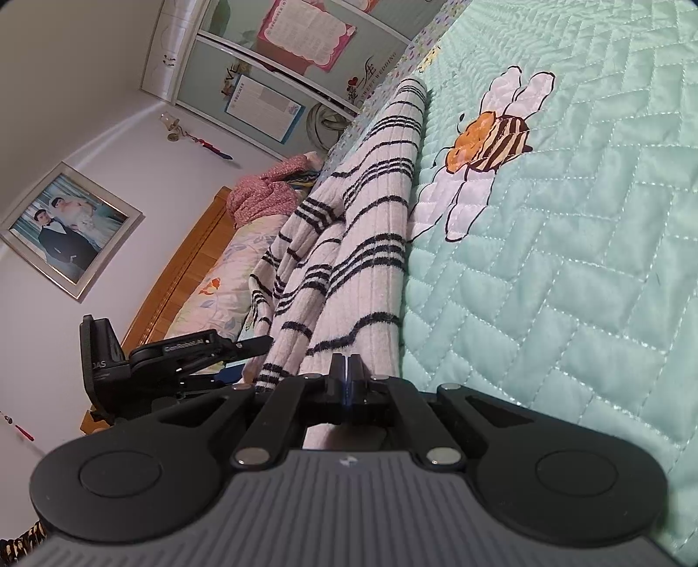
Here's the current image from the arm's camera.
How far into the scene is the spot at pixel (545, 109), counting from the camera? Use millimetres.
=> 112 mm.
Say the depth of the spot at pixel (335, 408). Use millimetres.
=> 92 mm.
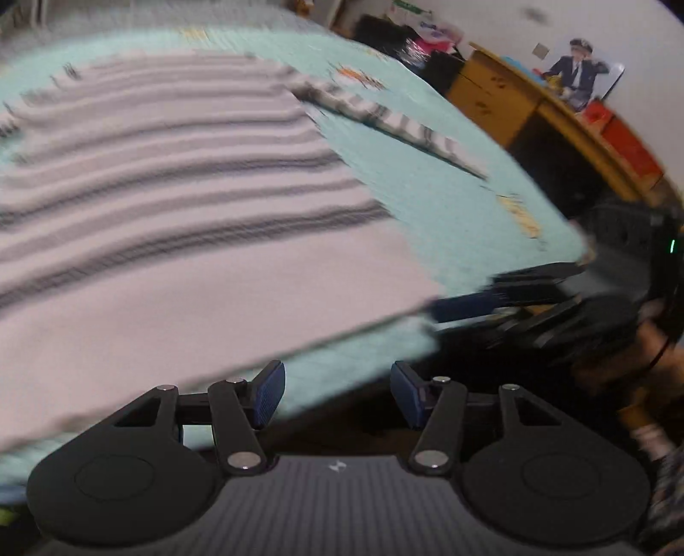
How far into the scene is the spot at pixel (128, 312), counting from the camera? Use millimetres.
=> 161 mm.
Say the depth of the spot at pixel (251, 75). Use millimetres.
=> 410 mm.
